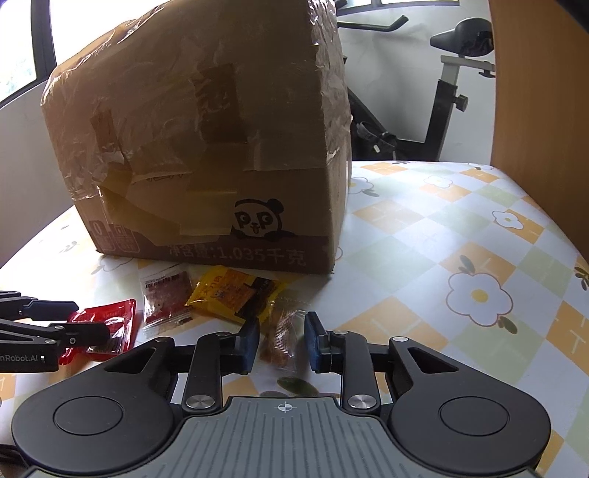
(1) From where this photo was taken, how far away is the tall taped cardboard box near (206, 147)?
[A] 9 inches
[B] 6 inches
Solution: B
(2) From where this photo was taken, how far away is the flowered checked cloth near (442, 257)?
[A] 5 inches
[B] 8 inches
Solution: B
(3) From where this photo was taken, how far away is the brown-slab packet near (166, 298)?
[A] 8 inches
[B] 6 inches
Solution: A
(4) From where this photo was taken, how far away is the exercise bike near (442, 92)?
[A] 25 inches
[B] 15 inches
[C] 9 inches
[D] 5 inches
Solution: A
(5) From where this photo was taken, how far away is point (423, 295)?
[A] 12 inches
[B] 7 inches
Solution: B
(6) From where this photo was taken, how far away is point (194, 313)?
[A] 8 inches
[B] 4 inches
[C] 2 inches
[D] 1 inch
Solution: A
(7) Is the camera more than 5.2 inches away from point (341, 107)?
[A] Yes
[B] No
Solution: A
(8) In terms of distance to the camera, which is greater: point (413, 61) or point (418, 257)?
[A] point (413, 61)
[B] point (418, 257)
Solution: A
